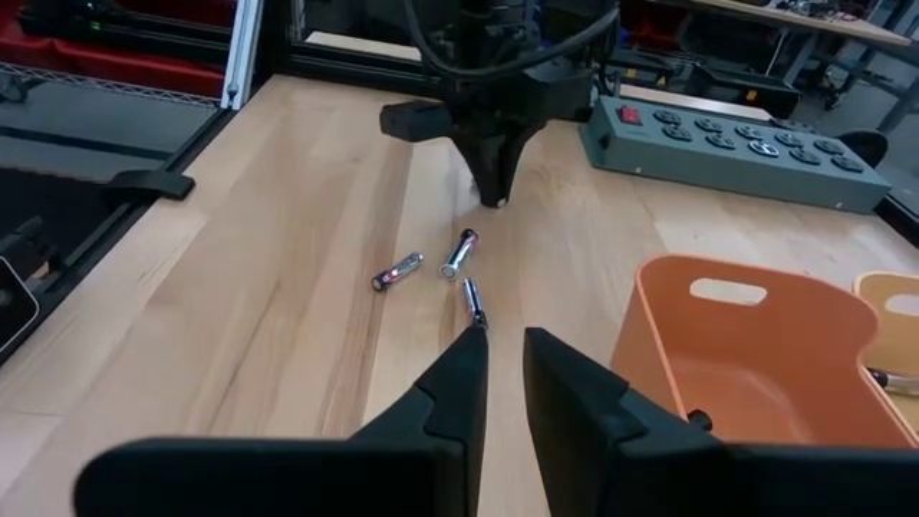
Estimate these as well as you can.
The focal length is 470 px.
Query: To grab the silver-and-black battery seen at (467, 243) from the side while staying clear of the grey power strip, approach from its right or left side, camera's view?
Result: left
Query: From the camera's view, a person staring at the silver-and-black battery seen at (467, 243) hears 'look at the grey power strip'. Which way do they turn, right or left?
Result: right
